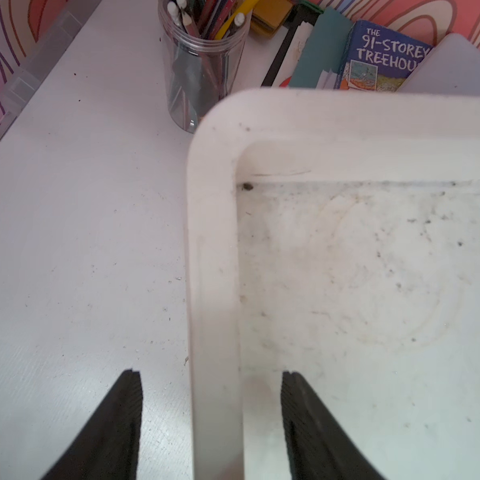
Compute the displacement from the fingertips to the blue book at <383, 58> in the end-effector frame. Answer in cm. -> right: 22.1, up: 12.5 and forward: 36.3
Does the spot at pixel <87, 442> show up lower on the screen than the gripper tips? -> yes
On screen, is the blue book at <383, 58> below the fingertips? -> no
